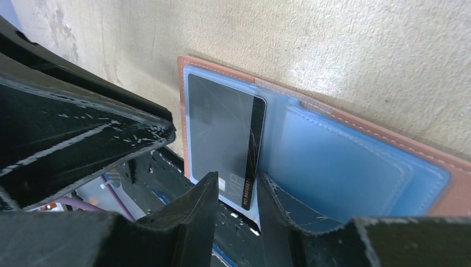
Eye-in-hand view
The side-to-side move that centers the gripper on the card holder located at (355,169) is 5.3 centimeters to the right.
